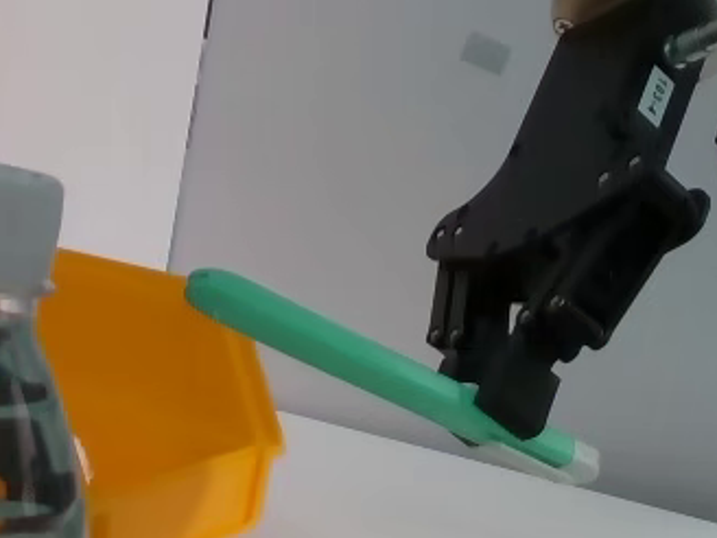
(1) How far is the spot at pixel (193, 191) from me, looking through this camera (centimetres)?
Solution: around 91.4 cm
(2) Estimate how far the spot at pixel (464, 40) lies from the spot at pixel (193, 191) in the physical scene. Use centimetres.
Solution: around 21.2 cm
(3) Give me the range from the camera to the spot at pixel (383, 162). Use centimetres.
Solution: around 87.6 cm
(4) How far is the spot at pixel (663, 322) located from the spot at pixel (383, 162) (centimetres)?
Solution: around 20.7 cm
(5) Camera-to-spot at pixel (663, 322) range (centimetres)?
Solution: around 84.4 cm
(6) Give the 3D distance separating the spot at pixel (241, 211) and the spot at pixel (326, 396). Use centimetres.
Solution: around 13.9 cm
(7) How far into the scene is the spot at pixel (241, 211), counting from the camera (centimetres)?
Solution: around 90.5 cm
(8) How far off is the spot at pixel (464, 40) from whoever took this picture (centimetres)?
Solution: around 85.7 cm
